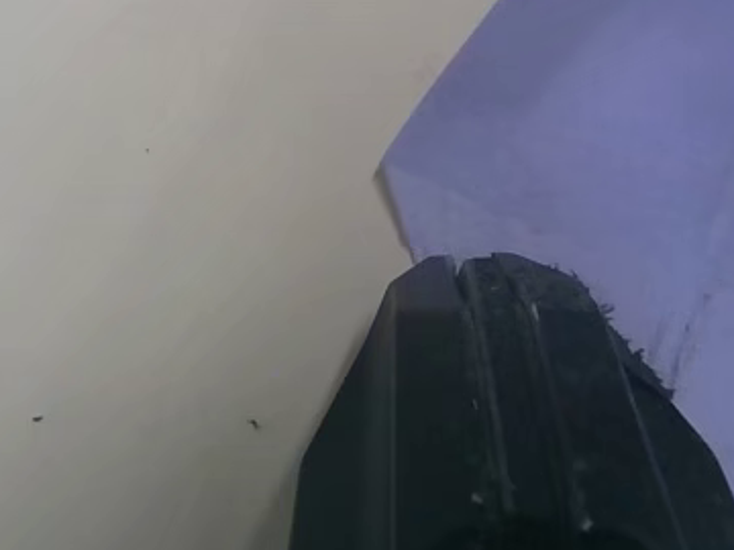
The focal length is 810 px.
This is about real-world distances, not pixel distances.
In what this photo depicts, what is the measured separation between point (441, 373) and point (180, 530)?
3.9cm

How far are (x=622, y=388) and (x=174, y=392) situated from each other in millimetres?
53

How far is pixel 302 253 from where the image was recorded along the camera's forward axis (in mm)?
103

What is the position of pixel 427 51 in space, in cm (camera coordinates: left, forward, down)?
(-0.9, 11.6, -3.3)

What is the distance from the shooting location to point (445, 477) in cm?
5.9

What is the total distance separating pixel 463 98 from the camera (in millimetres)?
106

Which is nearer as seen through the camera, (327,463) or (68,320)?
(327,463)

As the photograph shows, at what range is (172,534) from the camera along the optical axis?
0.288ft

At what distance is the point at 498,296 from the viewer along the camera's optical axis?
7.2cm

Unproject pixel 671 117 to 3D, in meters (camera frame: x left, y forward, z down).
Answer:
(-0.041, 0.104, -0.021)

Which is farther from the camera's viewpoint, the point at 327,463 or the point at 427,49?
the point at 427,49

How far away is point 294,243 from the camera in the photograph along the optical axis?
0.104 m

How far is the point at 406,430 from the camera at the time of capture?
6.2 cm

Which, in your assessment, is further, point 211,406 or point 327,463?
point 211,406

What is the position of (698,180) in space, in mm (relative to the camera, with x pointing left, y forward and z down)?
(-43, 100, -12)

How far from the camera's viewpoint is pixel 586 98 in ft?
0.341

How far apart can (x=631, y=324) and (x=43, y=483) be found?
0.224 ft

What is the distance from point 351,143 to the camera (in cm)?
11.0

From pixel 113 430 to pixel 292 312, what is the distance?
2.4cm

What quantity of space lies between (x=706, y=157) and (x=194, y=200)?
0.067 meters

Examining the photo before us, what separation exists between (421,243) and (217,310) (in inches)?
1.03
